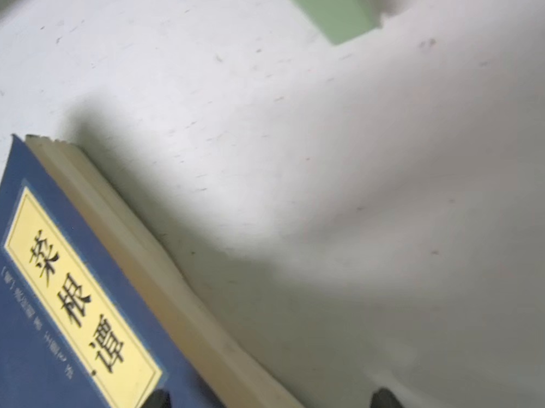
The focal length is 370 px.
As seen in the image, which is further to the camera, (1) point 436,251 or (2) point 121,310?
(2) point 121,310

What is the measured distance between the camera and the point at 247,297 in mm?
132

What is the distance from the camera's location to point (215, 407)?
0.341 ft

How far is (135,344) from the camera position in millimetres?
121

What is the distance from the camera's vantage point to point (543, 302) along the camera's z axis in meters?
0.09

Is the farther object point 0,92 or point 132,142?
point 0,92

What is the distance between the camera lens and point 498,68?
0.09 metres

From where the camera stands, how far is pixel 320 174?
11.7 centimetres

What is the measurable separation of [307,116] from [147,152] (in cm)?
7.1

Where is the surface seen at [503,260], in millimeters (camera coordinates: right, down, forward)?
(59, 14, 95)

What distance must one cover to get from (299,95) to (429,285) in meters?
0.07

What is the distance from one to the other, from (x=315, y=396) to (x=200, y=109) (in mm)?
102

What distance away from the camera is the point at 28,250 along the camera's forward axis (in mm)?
151

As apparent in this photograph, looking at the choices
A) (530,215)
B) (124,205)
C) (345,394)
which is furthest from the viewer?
(124,205)

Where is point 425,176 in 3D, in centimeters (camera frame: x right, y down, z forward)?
(4.3, -0.7, 10.3)

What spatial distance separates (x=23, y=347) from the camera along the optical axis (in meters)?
0.16

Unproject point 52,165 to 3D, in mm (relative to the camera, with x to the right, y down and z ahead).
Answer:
(-88, -14, 146)

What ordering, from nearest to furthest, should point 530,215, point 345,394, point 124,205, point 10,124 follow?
point 530,215 → point 345,394 → point 124,205 → point 10,124

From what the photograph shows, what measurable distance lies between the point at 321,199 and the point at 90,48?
127 mm

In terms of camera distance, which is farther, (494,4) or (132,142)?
(132,142)

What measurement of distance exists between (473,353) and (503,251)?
0.03 metres

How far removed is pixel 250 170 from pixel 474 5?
78mm

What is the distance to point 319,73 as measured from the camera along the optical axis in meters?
0.12
